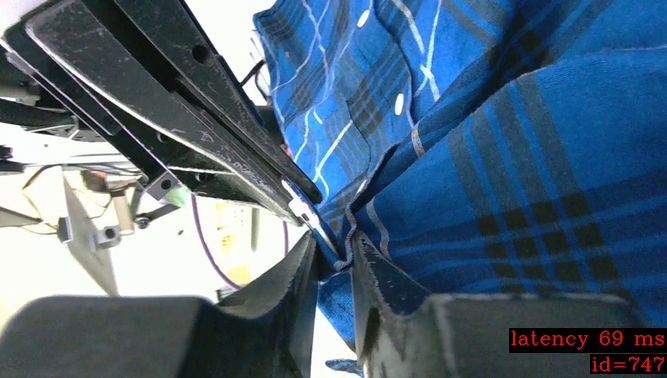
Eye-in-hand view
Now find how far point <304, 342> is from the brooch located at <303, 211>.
5.4 centimeters
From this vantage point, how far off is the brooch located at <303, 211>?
14.2 centimeters
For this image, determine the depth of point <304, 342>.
10.5 centimeters
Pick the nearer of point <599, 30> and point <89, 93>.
point <599, 30>
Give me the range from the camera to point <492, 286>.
12.6 centimeters
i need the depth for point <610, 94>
10.0 centimeters
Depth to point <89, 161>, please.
69.8 centimeters
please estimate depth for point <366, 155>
24.0 centimeters
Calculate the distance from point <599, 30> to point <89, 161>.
84.0 centimeters
